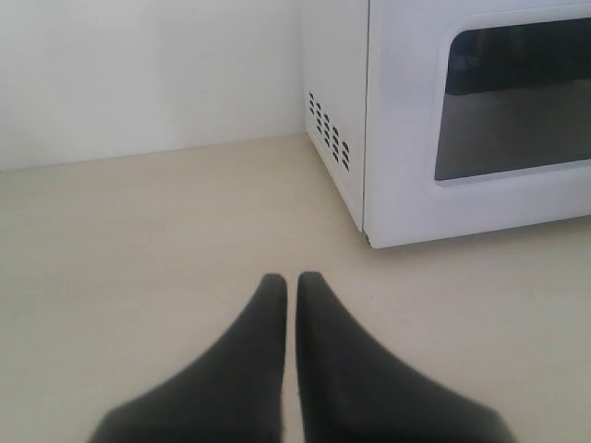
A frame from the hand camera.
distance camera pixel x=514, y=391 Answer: About 30.4 cm.
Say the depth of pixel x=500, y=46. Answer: About 36.4 cm.
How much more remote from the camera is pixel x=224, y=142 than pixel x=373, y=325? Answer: About 30.0 cm.
